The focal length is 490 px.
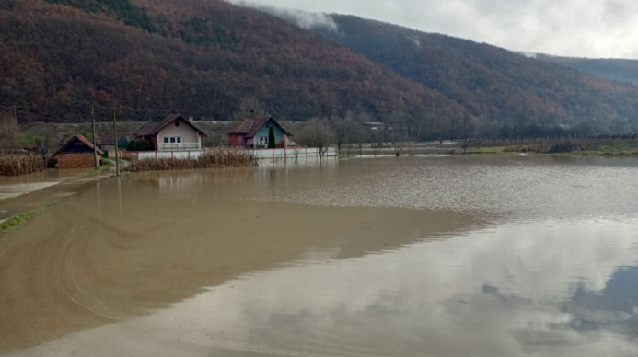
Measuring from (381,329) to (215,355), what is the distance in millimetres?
2211

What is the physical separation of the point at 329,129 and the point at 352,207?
53.9m

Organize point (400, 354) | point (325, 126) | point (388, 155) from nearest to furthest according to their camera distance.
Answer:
point (400, 354)
point (388, 155)
point (325, 126)

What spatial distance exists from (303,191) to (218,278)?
1375 centimetres

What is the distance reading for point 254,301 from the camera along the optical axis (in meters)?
7.67

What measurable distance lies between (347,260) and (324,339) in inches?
153

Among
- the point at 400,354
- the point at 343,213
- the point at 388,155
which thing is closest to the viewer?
the point at 400,354

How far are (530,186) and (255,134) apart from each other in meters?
36.6

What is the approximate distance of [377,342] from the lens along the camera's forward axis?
615 cm

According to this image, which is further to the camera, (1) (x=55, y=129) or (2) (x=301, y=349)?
(1) (x=55, y=129)

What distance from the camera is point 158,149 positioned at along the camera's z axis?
4989cm

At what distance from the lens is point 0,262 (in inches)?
386

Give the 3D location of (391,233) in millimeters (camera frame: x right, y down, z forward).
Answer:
(1918, 1444, 12783)

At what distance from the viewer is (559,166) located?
38975 millimetres

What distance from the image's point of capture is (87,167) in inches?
1576

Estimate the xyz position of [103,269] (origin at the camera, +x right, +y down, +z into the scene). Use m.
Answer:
(-4.21, 1.77, 9.50)

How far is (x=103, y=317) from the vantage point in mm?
6993

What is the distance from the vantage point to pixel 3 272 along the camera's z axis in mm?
9119

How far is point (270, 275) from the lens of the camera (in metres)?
9.05

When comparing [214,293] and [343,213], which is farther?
[343,213]

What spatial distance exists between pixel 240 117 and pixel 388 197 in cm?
6272

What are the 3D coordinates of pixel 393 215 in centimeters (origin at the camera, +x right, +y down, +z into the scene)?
(238, 119, 1547)

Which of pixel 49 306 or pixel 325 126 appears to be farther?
pixel 325 126
